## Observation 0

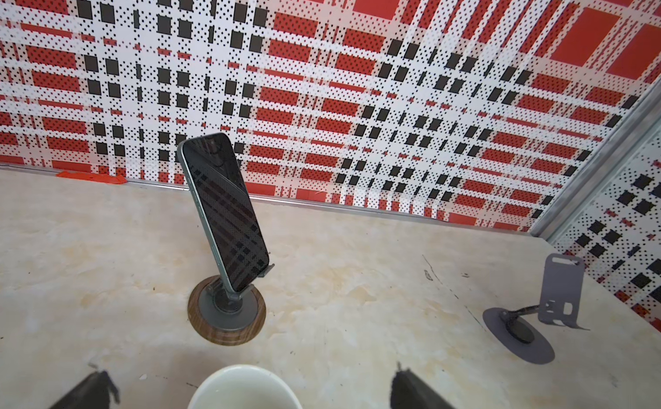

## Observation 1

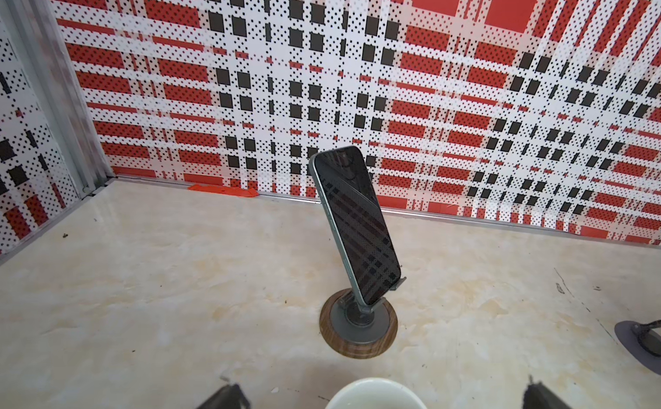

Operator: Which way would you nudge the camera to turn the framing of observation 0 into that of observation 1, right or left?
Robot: left
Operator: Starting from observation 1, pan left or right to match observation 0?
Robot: right
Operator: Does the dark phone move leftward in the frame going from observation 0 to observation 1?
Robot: no
